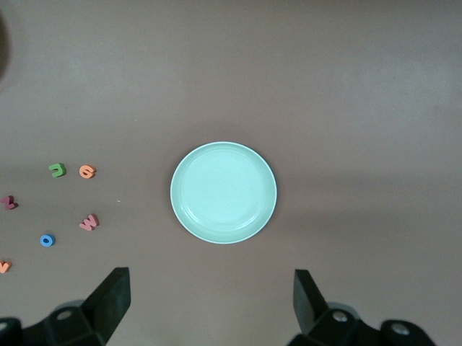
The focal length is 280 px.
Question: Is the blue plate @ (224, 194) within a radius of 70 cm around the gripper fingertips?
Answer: yes

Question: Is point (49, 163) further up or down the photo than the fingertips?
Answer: up

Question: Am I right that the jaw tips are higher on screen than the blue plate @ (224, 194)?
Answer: no

